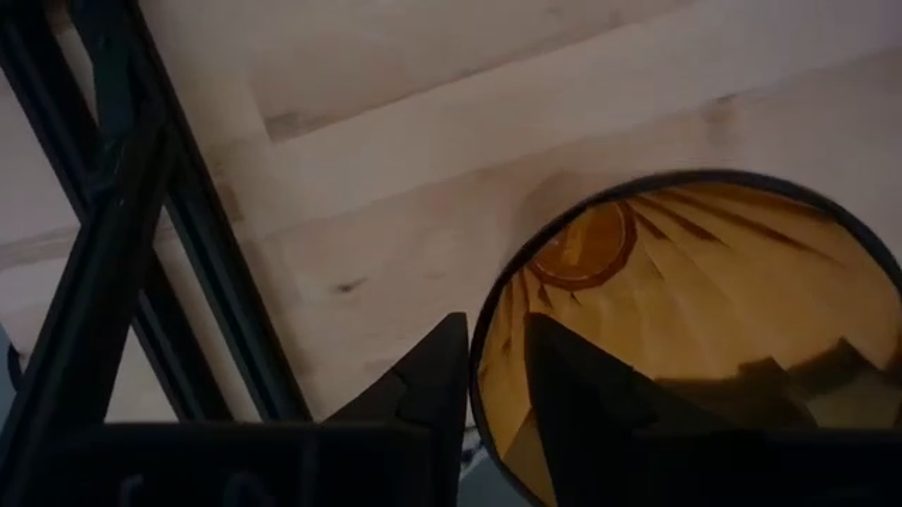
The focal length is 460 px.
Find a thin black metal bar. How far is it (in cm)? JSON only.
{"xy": [107, 20], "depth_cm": 22.9}
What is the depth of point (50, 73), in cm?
25.0
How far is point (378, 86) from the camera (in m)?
0.243
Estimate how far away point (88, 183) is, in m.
0.208
